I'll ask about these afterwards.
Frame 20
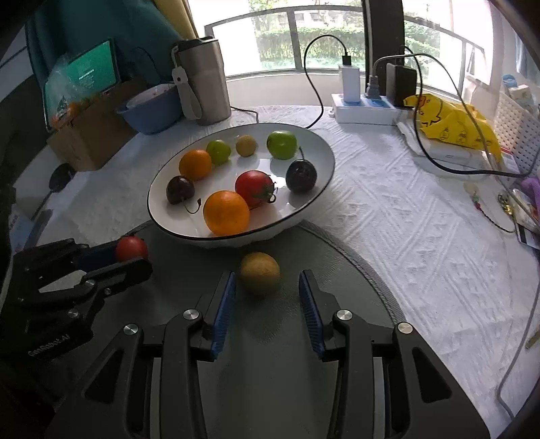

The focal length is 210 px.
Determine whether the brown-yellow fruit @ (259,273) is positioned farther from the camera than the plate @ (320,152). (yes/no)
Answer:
No
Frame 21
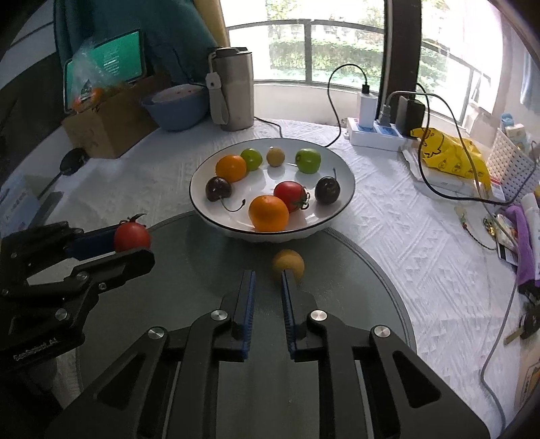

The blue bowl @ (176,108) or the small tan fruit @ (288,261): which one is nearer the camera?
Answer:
The closer one is the small tan fruit.
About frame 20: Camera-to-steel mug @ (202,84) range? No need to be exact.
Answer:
27 cm.
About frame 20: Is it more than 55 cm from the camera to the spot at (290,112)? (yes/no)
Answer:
No
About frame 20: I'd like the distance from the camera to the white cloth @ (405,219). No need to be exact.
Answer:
15 cm or so.
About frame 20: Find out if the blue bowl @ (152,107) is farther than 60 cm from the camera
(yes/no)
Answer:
No
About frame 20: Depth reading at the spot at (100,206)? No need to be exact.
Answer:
24 cm or so.
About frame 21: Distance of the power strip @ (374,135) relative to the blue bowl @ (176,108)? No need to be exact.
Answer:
About 37 cm.
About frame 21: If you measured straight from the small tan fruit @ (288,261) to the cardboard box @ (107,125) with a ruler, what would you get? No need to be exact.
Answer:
Straight line: 43 cm.
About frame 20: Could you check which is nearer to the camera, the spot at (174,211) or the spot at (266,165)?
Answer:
The spot at (174,211) is nearer the lens.
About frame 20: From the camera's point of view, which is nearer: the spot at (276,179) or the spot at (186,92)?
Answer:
The nearer one is the spot at (276,179).
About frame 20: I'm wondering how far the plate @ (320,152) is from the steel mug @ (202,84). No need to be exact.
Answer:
Best guess: 24 cm.
